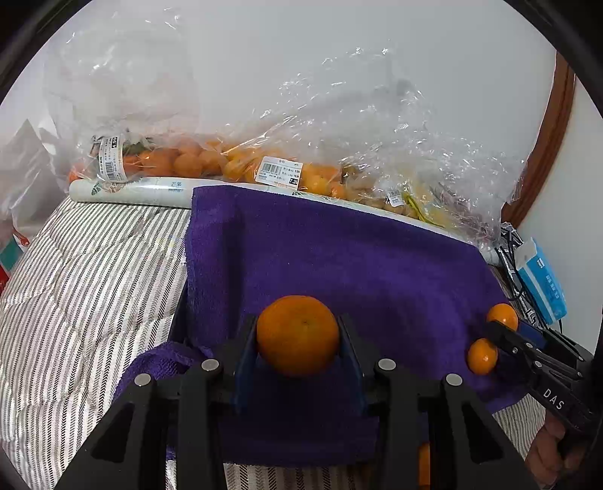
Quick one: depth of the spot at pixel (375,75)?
23.3 cm
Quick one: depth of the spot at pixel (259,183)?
27.0 cm
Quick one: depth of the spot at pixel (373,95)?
25.4 cm
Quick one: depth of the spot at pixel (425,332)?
17.8 cm
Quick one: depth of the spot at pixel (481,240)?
26.8 cm
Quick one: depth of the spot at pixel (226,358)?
8.1 cm
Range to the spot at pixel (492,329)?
13.5 cm
